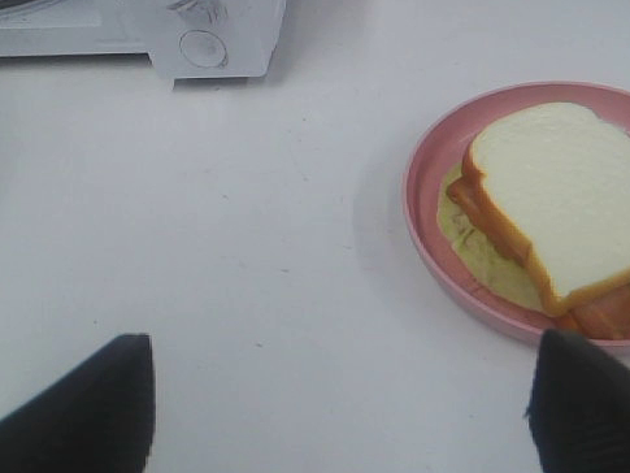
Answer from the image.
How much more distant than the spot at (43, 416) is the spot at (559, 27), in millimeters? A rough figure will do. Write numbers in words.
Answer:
four hundred sixty-two millimetres
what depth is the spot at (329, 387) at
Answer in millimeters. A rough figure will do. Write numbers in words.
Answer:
three hundred seventy-five millimetres
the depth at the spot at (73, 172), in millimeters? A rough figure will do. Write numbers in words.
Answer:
five hundred eight millimetres
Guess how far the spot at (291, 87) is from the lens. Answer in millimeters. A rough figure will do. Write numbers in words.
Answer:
five hundred forty-two millimetres
